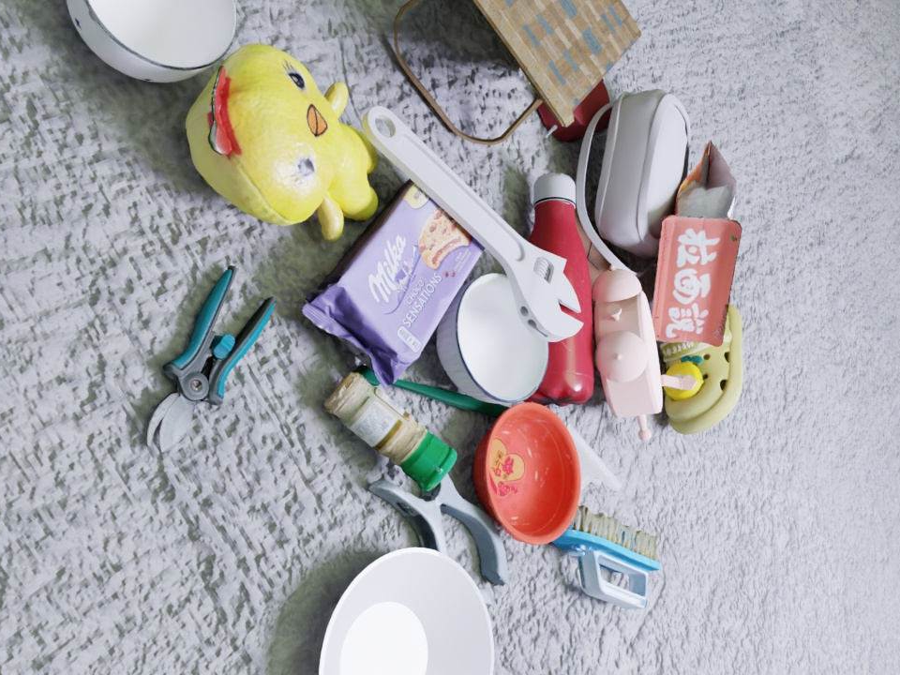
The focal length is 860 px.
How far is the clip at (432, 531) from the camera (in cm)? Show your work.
Opposite edges: (373, 481), (493, 604)
Real size ~ 15.1 cm
Size in pixels = sqrt((493 - 373)**2 + (604 - 481)**2) = 172 px
Distance = focal length * real size / size in pixels = 860 * 15.1 / 172 = 75.5 cm
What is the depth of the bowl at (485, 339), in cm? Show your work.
Opposite edges: (458, 293), (526, 400)
Real size ~ 11.6 cm
Size in pixels = sqrt((526 - 458)**2 + (400 - 293)**2) = 127 px
Distance = focal length * real size / size in pixels = 860 * 11.6 / 127 = 78.6 cm
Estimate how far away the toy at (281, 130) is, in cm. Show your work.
Opposite edges: (191, 104), (378, 204)
Real size ~ 16.4 cm
Size in pixels = sqrt((378 - 191)**2 + (204 - 104)**2) = 212 px
Distance = focal length * real size / size in pixels = 860 * 16.4 / 212 = 66.5 cm
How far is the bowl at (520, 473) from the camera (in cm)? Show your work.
Opposite edges: (526, 402), (526, 543)
Real size ~ 13.2 cm
Size in pixels = 543 - 402 = 141 px
Distance = focal length * real size / size in pixels = 860 * 13.2 / 141 = 80.5 cm
